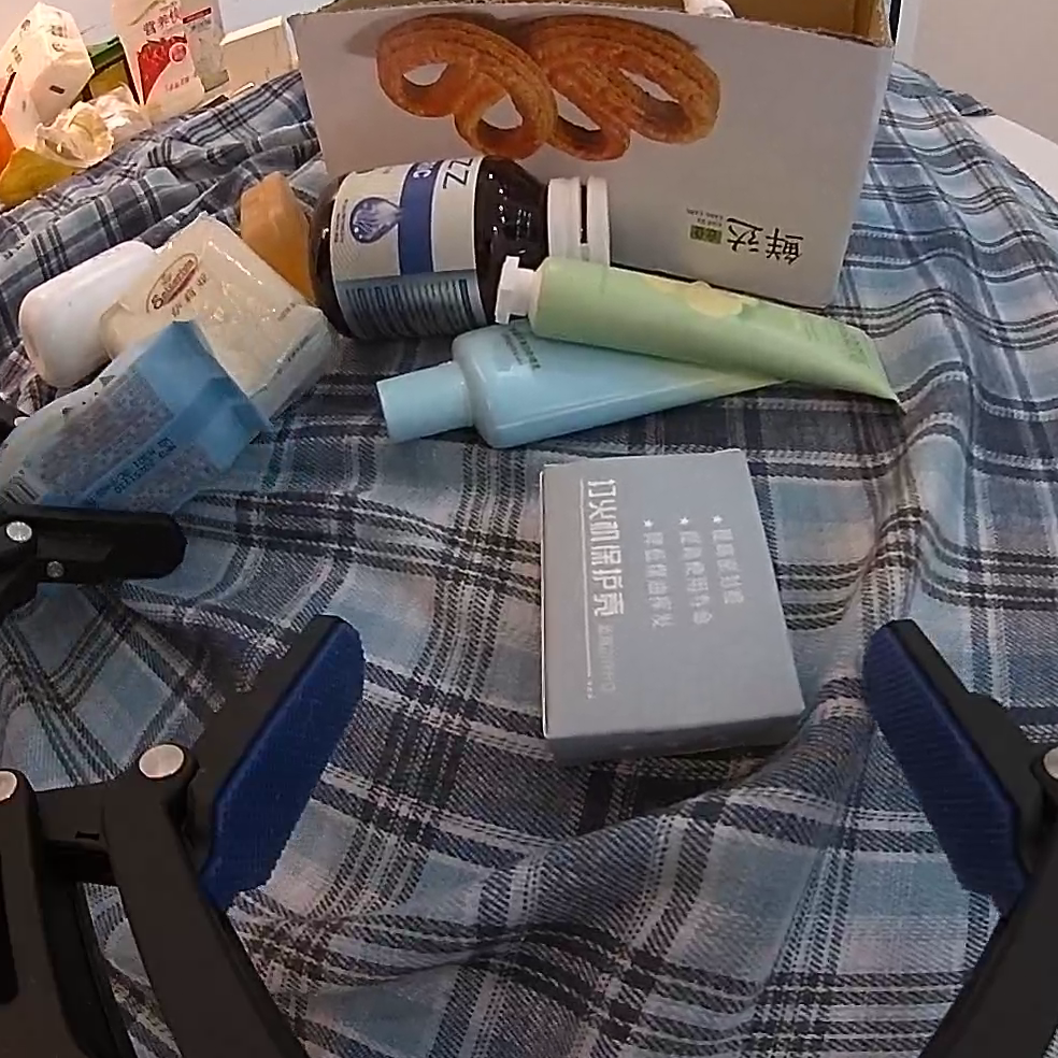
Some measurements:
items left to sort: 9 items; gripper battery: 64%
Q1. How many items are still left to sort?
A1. 9 items

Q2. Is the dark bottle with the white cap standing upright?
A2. No, it is lying on its side.

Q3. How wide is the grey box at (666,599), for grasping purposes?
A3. 4.6 centimetres.

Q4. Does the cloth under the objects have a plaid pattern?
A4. Yes, the cloth is plaid.

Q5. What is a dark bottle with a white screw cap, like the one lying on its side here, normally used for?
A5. Holding pills or supplements

